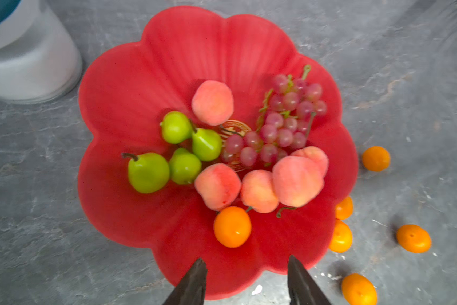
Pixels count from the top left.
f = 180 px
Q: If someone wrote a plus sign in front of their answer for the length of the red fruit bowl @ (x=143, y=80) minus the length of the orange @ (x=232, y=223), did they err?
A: no
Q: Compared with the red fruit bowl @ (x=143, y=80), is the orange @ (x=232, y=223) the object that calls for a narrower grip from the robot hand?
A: yes
